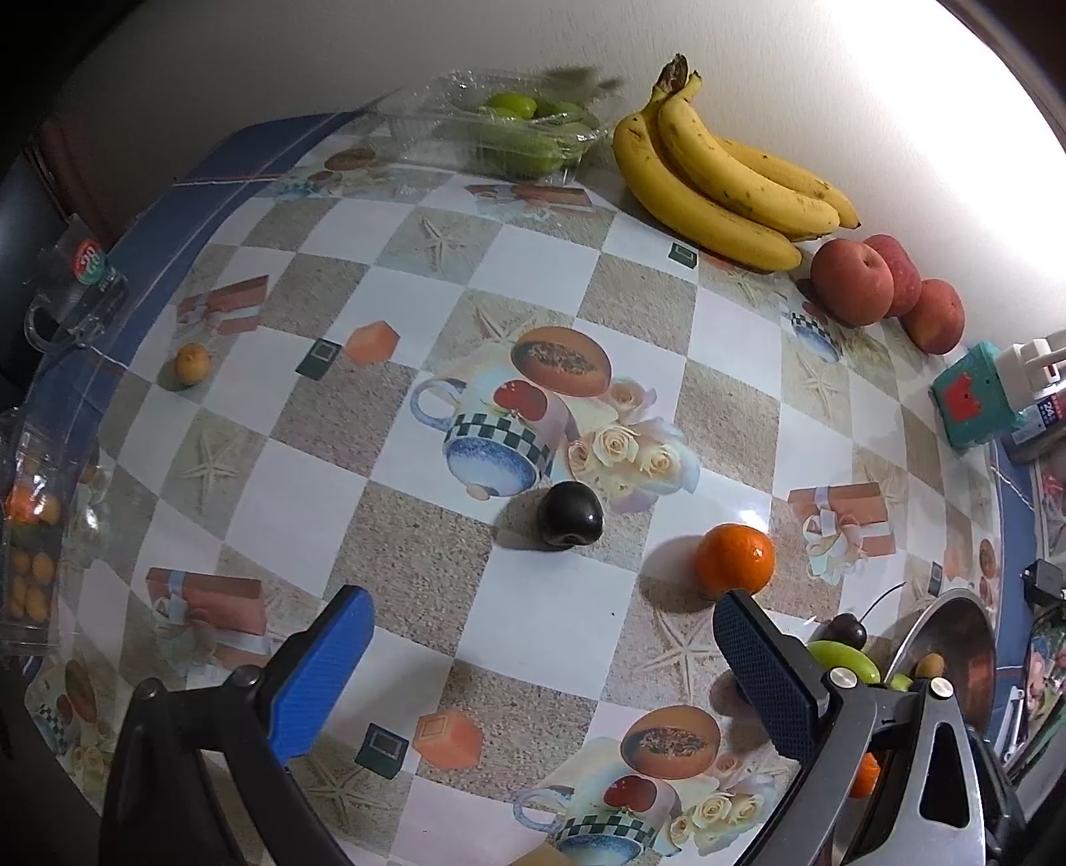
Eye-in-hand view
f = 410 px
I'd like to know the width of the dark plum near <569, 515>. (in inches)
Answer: 1.1 inches
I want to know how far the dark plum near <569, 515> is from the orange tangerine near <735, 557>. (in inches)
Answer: 2.9 inches
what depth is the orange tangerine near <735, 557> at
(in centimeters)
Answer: 15.4 centimeters
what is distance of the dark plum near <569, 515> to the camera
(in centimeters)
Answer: 16.6 centimeters
